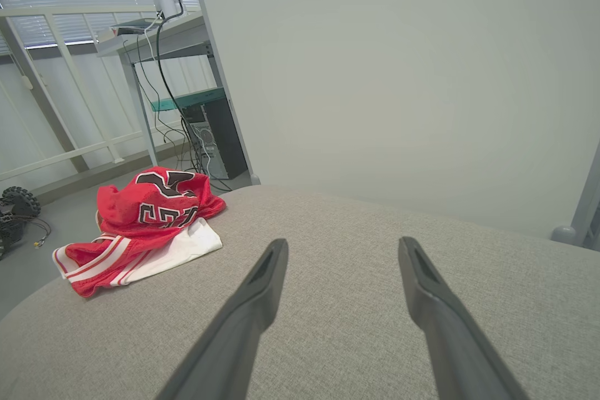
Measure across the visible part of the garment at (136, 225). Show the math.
True size ≈ 12.3 cm
Edge pixels: (122, 188), (154, 272)
Apparent size = √((154 - 122)² + (272 - 188)²) = 90 px
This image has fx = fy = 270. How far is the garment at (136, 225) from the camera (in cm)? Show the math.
Depth = focal length · true size / apparent size = 270 · 12.3 / 90 = 36.9 cm
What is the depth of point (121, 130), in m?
2.409
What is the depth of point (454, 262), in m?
0.304
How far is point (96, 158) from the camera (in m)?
2.324
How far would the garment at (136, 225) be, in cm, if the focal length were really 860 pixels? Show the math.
Depth = focal length · true size / apparent size = 860 · 12.3 / 90 = 117.5 cm
